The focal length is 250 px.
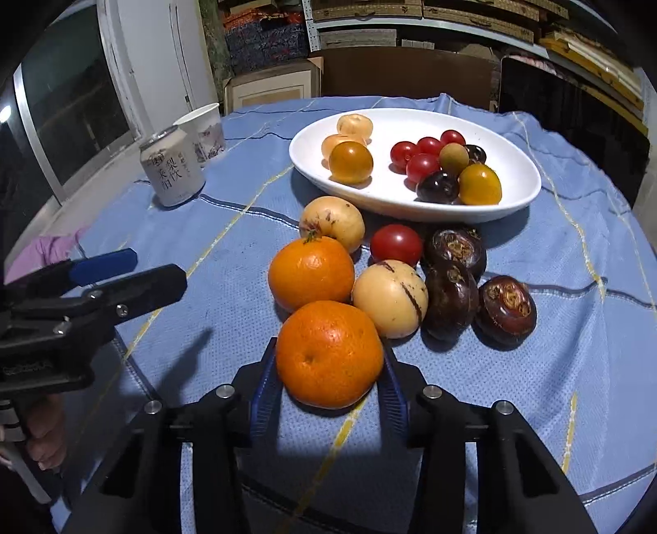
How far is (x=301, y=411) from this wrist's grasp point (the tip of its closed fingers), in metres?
0.04

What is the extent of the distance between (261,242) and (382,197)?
9.8 centimetres

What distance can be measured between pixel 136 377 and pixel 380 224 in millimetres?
212

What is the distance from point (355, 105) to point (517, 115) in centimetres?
36.0

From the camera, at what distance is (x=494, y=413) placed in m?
0.06

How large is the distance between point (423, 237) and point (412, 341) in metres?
0.07

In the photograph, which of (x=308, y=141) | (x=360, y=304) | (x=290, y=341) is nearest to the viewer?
(x=290, y=341)

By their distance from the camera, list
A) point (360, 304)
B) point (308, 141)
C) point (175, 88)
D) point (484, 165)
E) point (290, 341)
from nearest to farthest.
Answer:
point (290, 341) < point (360, 304) < point (484, 165) < point (308, 141) < point (175, 88)

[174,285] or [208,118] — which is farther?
[208,118]

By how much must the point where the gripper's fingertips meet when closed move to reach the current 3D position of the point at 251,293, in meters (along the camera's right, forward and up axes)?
(-0.053, 0.032, 0.028)

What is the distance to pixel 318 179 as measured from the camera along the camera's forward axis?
0.17 m

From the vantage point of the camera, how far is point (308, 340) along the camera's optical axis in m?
0.09

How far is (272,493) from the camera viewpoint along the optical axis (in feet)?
0.28

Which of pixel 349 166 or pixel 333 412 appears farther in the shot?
pixel 349 166

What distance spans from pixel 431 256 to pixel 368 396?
0.09 metres

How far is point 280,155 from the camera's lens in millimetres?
290

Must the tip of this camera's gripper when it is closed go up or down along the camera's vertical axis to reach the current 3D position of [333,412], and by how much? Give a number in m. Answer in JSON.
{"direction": "down", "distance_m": 0.028}

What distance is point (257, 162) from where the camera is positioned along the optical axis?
28.8 cm

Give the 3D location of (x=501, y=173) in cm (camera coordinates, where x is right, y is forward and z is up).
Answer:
(18.6, 21.0, 11.6)

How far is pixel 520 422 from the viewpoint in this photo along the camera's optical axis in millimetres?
52

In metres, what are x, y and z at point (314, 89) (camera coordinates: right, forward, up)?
(-0.077, 1.010, 0.963)

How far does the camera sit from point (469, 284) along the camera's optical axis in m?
0.11

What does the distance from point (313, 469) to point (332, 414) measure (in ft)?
0.10

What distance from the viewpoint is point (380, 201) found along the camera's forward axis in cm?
14.8

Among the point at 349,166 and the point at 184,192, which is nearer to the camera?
the point at 349,166

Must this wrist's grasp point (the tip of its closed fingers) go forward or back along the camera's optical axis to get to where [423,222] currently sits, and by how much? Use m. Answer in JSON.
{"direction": "forward", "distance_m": 0.031}

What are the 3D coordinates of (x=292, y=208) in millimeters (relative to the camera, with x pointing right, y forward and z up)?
(-32, 212, 63)
